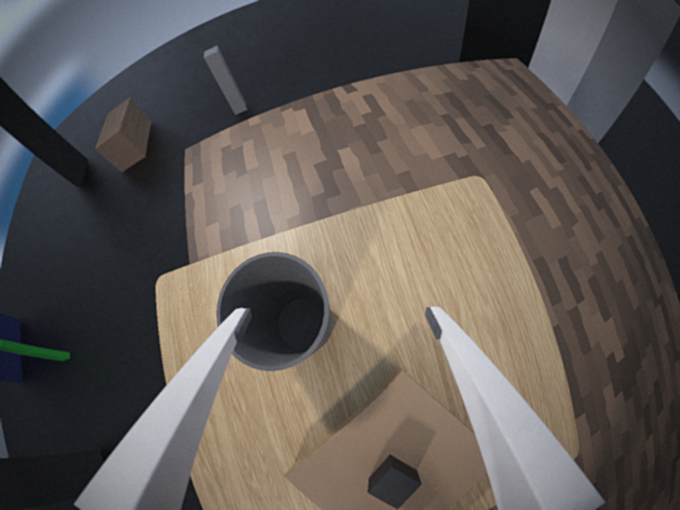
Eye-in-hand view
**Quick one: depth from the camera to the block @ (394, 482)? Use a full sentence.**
From the look of it, the block @ (394, 482) is 15.4 cm from the camera.

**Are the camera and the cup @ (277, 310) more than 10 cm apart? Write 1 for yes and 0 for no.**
1

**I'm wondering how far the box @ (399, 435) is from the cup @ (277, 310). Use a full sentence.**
As the crow flies, the cup @ (277, 310) to the box @ (399, 435) is 15.9 cm.

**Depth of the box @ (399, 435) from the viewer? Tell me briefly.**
The box @ (399, 435) lies at roughly 19.0 cm from the camera.

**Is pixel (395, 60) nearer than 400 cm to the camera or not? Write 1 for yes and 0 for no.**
1

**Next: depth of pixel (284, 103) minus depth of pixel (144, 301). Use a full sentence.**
Measured from the camera, pixel (284, 103) sits behind pixel (144, 301) by 34.8 cm.

